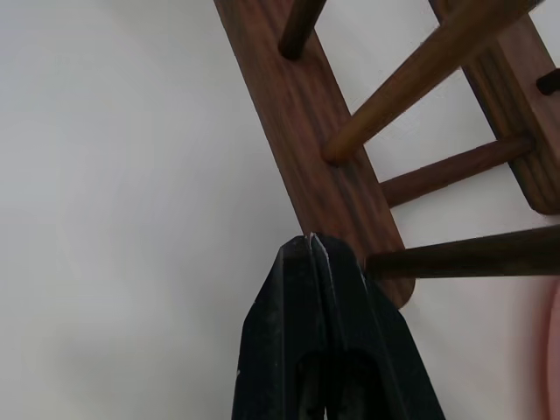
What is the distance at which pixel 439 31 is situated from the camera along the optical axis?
6.6cm

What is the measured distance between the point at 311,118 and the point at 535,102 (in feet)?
0.37

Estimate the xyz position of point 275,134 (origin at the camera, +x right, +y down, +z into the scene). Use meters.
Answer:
(0.000, -0.027, 0.123)

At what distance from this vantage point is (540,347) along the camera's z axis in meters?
0.14

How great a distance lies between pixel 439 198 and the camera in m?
0.14

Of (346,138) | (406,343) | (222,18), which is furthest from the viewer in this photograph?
(222,18)

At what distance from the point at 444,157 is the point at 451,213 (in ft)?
0.09

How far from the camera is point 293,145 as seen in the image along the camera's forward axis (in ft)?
0.37

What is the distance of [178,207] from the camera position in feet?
0.40

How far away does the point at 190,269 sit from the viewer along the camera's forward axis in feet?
0.39

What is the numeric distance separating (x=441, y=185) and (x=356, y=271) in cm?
8.2

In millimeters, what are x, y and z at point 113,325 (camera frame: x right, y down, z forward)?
(-52, 37, 111)

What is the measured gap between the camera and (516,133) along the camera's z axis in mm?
159

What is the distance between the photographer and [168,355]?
0.11 meters

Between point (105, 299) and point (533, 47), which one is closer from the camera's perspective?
point (105, 299)

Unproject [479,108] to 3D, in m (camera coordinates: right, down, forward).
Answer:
(0.098, -0.049, 0.165)

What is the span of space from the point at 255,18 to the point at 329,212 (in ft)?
0.24

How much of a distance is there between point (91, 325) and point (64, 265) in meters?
0.02

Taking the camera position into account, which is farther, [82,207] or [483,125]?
[483,125]

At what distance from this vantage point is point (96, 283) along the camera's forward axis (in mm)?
112

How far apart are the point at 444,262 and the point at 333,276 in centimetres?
3.0

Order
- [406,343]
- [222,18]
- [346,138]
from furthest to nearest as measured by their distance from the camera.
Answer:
1. [222,18]
2. [346,138]
3. [406,343]

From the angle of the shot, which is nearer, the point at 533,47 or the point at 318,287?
the point at 318,287
